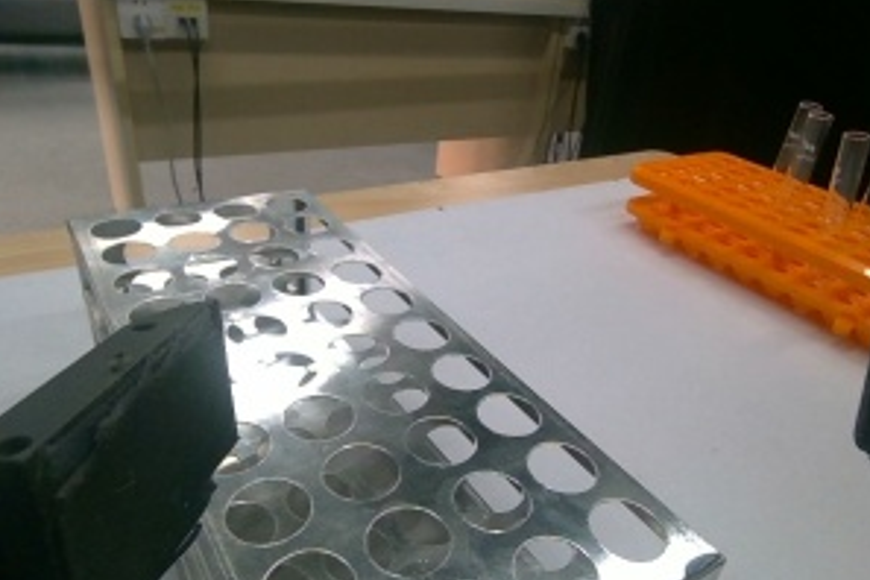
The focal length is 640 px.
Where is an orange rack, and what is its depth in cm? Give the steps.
Pixel: (827, 256)
Opposite edges: (801, 312), (842, 202)
Apparent span = sqrt((842 - 801)**2 + (312 - 202)**2) = 117 px
Physical span ~ 7.3 cm
Depth = focal length * physical span / apparent span = 640 * 7.3 / 117 = 39.9 cm
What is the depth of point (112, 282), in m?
0.221
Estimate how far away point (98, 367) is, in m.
0.071
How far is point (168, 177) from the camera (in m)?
1.536
